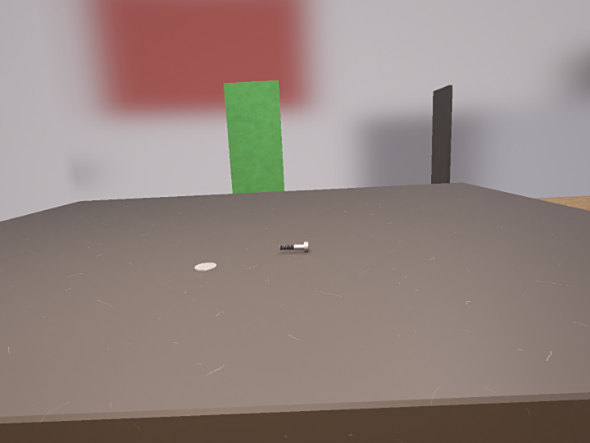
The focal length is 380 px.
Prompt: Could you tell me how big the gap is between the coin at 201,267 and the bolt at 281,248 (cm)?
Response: About 7 cm.

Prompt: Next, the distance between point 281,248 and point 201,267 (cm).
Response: About 9 cm.

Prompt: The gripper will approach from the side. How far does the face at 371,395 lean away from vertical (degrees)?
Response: About 90°.

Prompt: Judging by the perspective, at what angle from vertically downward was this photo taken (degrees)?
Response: About 79°.

